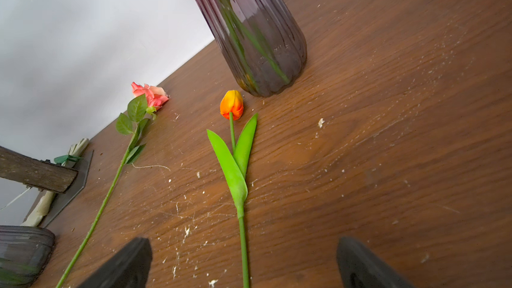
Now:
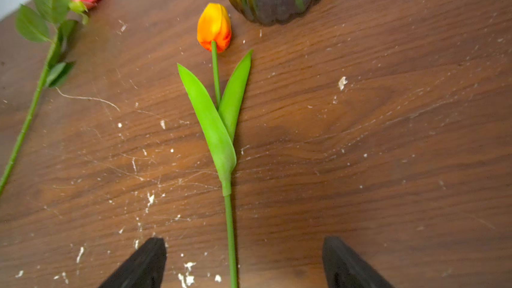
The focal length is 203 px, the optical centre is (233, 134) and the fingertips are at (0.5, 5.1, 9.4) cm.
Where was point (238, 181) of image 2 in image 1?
[250, 207]
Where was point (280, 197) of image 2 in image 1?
[281, 214]
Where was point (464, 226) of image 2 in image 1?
[432, 214]
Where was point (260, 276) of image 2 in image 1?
[268, 284]
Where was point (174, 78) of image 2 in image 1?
[207, 142]
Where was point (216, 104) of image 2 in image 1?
[232, 152]
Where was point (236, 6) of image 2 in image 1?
[245, 89]
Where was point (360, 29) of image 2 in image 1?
[329, 86]
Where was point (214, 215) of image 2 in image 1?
[232, 237]
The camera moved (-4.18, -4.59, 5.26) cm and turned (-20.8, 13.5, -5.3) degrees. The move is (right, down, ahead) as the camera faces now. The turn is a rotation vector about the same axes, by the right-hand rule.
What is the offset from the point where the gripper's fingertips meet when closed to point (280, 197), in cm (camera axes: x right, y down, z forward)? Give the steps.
Same point in image 1: (281, 214)
Lens distortion: small
Corrected for the turn = (281, 214) rotated by (20.8, -13.5, 5.3) degrees = (227, 137)
Shift in y = 137 - 197 = -60 px
Pixels from centre = 137 - 134 = 3 px
Depth = (focal length × move down - pixels from centre × move ahead) / shift = (203 × (-4.59) - 3 × 5.26) / (-60) = (-931.77 - 15.78) / (-60) = -947.55 / (-60) = 15.8 cm
Right of the camera ≈ 3.6 cm
Down from the camera ≈ 4.6 cm
Offset = (right, down, depth) - fingertips = (3.6, 4.6, 15.8) - (0.5, 5.1, 9.4) = (3.1, -0.5, 6.4) cm
Would closing now pinch that exact spot? no
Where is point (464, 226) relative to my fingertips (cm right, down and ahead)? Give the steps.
Same point in image 1: (432, 214)
Lens distortion: small
Corrected for the turn = (432, 214) rotated by (20.8, -13.5, 5.3) degrees = (342, 142)
Shift in x = 342 - 464 = -122 px
Pixels from centre = 342 - 233 = 109 px
Depth = (focal length × move right - pixels from centre × move ahead) / shift = (203 × (-4.18) - 109 × 5.26) / (-122) = (-848.54 - 573.34) / (-122) = -1421.88 / (-122) = 11.7 cm
Right of the camera ≈ 13.3 cm
Down from the camera ≈ 4.9 cm
Offset = (right, down, depth) - fingertips = (13.3, 4.9, 11.7) - (0.5, 5.1, 9.4) = (12.8, -0.2, 2.3) cm
Would closing now pinch that exact spot? no
